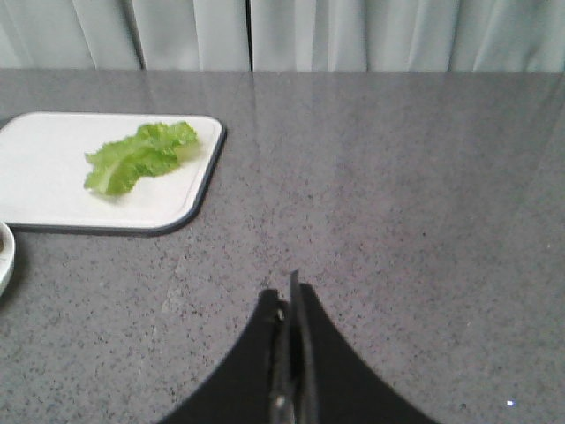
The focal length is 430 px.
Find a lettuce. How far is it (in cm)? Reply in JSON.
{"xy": [160, 146], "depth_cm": 51.0}
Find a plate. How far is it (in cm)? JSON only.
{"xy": [44, 145], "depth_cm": 56.5}
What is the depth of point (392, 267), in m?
0.398
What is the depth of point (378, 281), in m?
0.385
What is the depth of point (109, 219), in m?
0.447
